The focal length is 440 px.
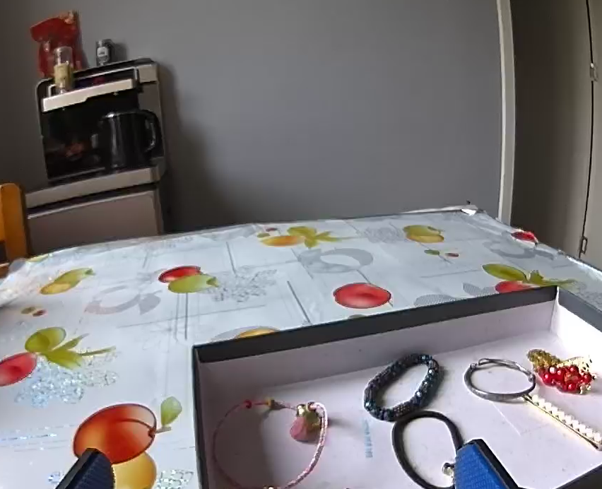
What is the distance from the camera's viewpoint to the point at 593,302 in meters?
0.37

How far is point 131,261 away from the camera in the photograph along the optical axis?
0.55 meters

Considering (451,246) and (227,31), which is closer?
(451,246)

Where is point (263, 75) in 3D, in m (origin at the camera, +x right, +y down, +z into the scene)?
(-0.118, -0.565, 1.364)

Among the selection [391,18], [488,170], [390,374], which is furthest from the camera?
[488,170]

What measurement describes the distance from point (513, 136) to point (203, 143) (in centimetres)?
118.7

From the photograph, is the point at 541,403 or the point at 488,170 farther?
the point at 488,170

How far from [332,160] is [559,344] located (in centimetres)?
124.6

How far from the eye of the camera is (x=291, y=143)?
1444 millimetres

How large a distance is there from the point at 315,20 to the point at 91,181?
2.901ft

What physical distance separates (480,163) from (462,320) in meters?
1.49

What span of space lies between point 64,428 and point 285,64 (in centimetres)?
134.6

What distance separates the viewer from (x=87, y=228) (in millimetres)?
1035

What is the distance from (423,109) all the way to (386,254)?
3.799 feet

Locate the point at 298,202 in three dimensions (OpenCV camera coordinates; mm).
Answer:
(-8, -146, 1501)

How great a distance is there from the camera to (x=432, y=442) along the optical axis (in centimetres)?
21.2

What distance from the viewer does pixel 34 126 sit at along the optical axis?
1.24 m

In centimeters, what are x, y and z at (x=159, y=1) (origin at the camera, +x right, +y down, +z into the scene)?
(-44.2, -82.1, 122.2)

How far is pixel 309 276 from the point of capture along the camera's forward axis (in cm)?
46.2

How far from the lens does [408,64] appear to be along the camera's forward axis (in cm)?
144.2

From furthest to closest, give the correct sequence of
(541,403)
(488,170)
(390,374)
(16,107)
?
(488,170) > (16,107) > (390,374) > (541,403)

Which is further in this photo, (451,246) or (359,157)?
(359,157)

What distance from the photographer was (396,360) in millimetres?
289
